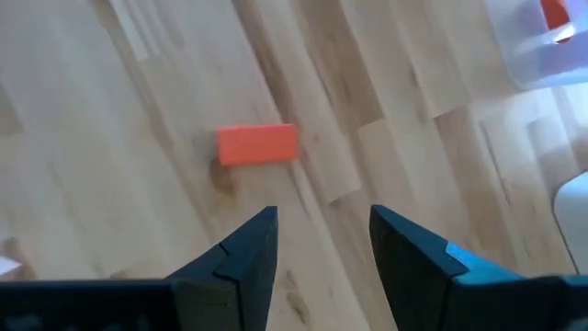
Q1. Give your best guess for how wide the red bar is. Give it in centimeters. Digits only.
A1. 3.1

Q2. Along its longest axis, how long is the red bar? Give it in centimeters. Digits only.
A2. 6.3

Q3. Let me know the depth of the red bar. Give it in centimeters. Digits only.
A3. 23.6

